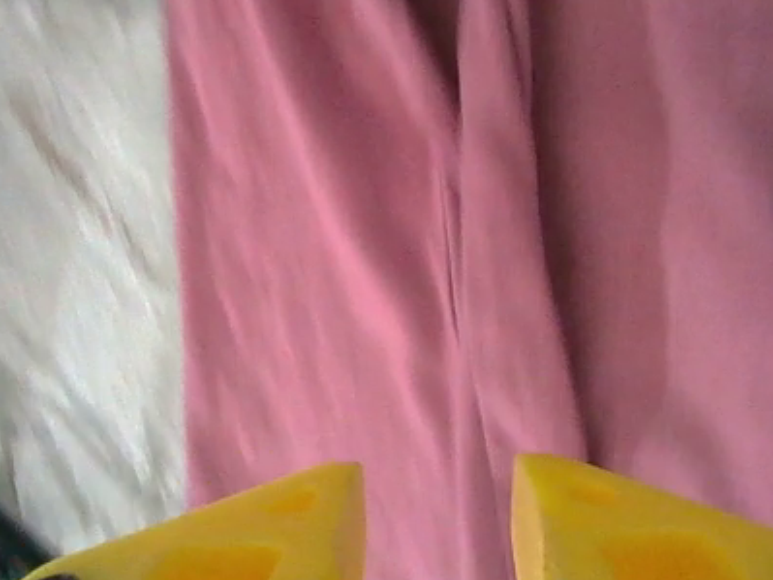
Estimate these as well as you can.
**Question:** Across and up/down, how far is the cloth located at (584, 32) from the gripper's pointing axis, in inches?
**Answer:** 1.2 in to the right, then 1.5 in up.

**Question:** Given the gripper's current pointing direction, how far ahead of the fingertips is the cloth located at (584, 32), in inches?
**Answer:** 3.4 in.

